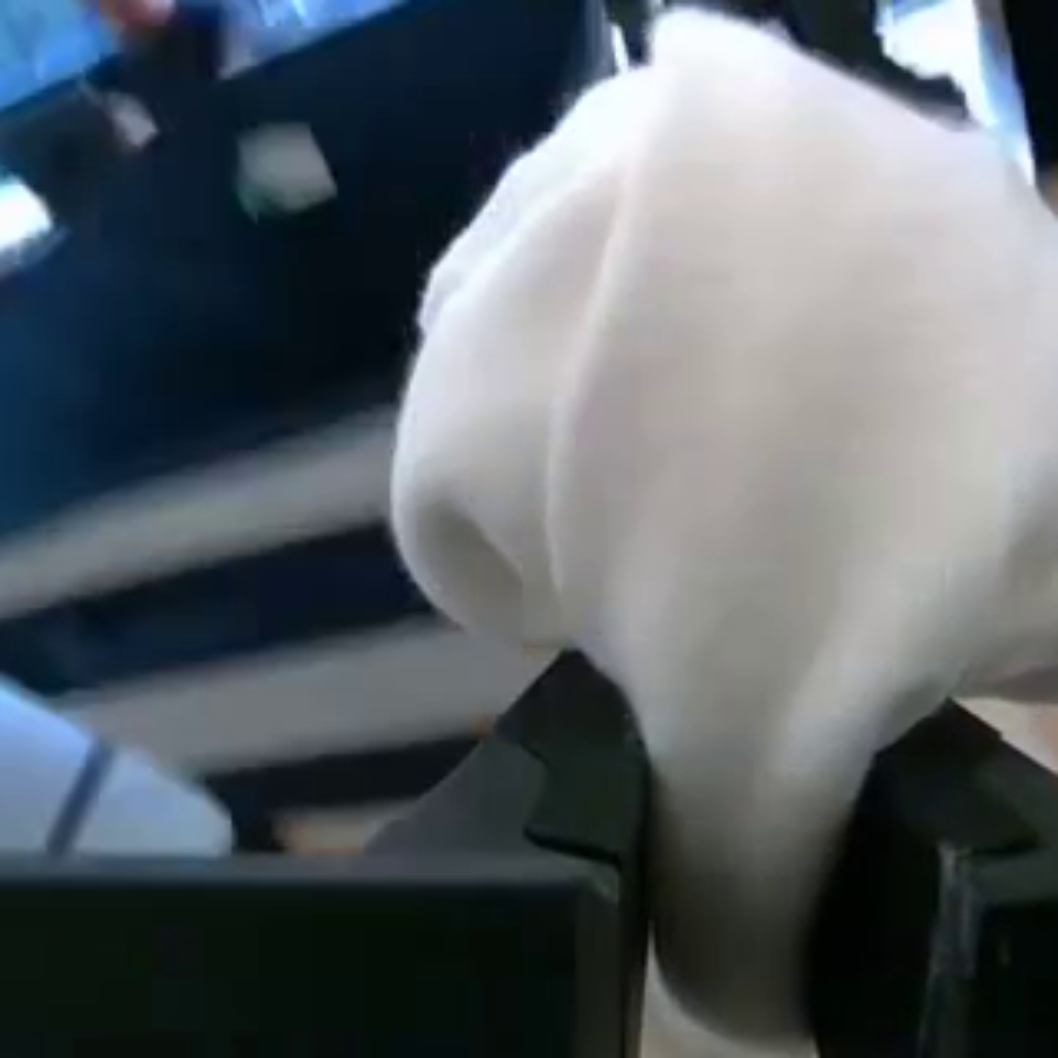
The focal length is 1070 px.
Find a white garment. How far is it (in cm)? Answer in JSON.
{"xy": [857, 451], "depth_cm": 7.4}
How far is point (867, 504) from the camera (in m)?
0.075
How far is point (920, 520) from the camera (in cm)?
7.4
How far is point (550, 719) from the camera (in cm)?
7.7
